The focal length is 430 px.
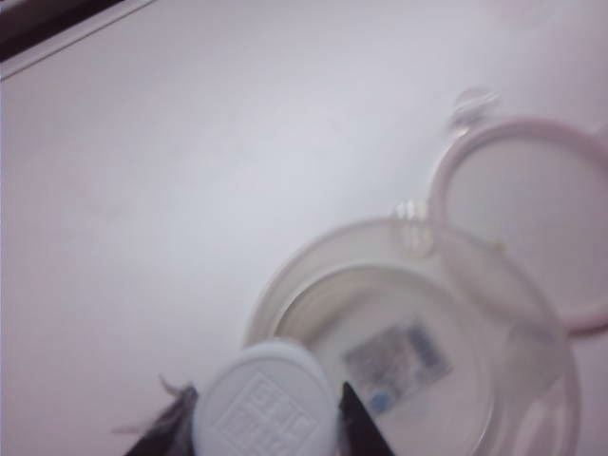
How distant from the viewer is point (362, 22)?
1.144 feet

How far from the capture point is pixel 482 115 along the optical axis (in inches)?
12.79

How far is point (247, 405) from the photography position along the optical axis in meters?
0.09

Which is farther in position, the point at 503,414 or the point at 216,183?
the point at 216,183

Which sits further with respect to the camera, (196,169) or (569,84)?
(569,84)

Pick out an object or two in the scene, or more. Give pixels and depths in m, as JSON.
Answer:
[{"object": "box", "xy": [418, 286], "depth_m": 0.280}]

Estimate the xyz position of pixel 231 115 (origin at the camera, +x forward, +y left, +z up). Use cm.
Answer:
(31.4, 5.9, 8.3)

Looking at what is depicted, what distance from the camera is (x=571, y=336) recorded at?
27.6cm

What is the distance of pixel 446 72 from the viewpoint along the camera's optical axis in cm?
33.7

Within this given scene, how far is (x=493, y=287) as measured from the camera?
10.95 inches

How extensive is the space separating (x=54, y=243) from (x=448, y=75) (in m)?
0.30

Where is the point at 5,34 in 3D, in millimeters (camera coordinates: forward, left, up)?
(325, 232, 147)

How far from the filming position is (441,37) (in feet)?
1.14

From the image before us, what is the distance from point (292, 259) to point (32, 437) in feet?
0.58

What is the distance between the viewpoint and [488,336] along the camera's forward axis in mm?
272

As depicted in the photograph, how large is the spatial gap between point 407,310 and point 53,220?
0.23 metres

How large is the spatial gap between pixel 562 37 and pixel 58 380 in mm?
443

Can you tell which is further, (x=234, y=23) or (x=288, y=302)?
(x=234, y=23)
